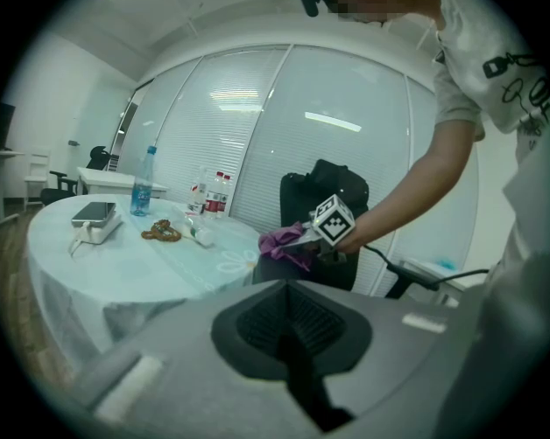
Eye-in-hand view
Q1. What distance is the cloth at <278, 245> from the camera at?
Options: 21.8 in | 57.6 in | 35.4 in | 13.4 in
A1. 13.4 in

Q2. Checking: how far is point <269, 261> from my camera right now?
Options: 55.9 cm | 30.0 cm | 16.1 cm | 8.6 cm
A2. 30.0 cm

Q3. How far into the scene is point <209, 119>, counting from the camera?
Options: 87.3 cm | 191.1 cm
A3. 87.3 cm

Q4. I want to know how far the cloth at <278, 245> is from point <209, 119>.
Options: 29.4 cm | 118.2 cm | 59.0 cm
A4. 118.2 cm

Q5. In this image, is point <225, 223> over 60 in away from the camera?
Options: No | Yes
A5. No

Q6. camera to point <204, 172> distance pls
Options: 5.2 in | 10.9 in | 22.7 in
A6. 22.7 in

